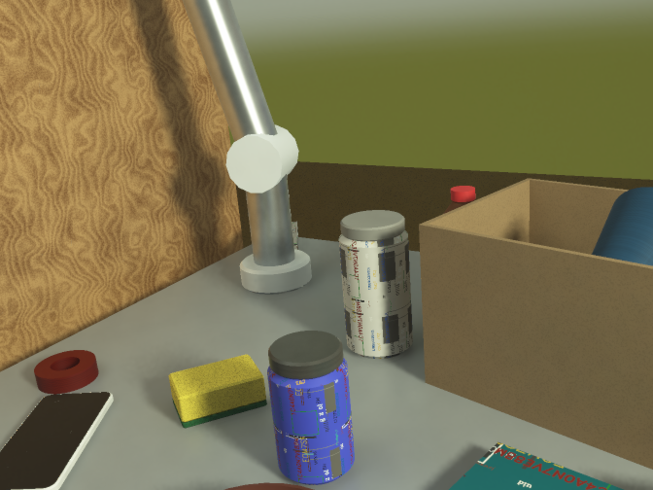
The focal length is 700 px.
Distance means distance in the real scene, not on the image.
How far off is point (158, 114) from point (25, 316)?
36.8cm

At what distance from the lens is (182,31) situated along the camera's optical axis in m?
1.121

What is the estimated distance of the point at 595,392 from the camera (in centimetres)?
58.5

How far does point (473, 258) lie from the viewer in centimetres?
63.4

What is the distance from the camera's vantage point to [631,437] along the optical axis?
573 mm

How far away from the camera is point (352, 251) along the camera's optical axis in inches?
29.19

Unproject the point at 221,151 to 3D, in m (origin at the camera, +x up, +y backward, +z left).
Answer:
(0.164, -1.230, 0.184)

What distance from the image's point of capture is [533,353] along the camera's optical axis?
617 millimetres

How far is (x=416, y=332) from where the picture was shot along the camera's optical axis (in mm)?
835

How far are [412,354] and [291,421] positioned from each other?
25.6cm

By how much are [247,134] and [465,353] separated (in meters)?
0.430

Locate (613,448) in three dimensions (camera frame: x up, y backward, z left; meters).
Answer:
(-0.169, -0.587, -0.239)

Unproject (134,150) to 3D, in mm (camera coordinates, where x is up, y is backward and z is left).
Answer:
(143, -1064, 290)

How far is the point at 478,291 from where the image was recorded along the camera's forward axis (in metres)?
0.641

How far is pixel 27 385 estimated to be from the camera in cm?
78.6

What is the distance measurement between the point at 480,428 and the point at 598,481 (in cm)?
12.6

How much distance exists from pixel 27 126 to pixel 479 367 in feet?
2.106

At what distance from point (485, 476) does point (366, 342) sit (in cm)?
24.6
